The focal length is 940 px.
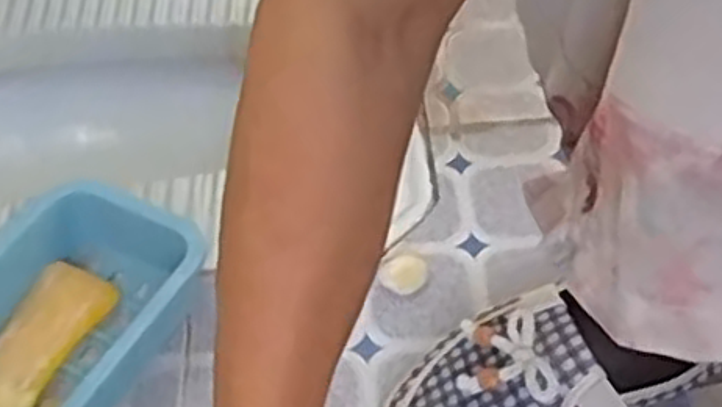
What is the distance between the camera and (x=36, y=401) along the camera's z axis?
565 mm

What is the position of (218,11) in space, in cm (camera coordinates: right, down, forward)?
(-12.8, -17.1, 83.9)

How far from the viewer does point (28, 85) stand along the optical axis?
82.5 cm

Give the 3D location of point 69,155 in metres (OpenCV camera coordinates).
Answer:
(-0.258, -0.042, 0.825)

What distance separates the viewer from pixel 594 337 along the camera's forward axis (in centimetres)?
50.4

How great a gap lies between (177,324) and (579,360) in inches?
9.89

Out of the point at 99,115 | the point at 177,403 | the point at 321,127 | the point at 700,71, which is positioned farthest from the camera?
the point at 99,115

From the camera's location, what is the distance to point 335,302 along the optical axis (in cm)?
36.6

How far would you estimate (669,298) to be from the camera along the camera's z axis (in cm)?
23.4

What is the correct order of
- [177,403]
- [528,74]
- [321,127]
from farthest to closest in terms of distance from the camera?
[528,74] → [177,403] → [321,127]

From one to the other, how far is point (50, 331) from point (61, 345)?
12mm

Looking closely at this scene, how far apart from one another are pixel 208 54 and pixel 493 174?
311 mm

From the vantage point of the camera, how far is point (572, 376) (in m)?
0.49

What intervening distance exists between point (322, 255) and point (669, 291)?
151 mm

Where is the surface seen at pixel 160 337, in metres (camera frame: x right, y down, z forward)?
(-0.127, 0.084, 0.589)

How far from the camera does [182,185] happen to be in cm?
68.7

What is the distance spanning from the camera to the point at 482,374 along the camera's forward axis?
0.51 meters

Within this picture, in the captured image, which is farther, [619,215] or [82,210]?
[82,210]

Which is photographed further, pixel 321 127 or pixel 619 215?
pixel 321 127

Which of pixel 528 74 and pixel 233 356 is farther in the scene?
pixel 528 74

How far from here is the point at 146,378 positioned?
577 mm

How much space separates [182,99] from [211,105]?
0.089ft
